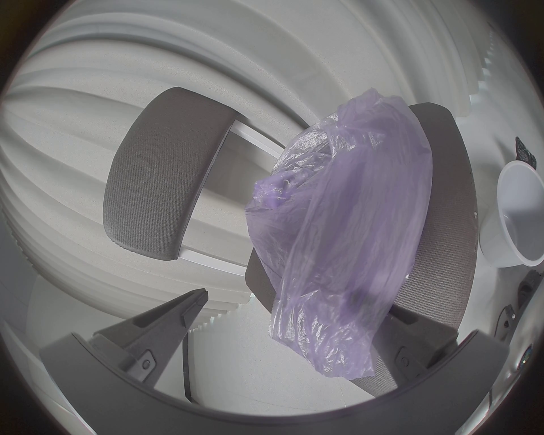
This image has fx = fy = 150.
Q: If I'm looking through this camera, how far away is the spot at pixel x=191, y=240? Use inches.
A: 21 in
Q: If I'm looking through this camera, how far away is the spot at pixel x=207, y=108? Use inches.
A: 10 in
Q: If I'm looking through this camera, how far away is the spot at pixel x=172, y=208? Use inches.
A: 10 in
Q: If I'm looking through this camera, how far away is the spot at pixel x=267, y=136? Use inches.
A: 14 in
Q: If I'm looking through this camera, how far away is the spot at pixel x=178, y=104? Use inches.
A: 9 in
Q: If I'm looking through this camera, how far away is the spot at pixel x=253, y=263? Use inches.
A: 13 in
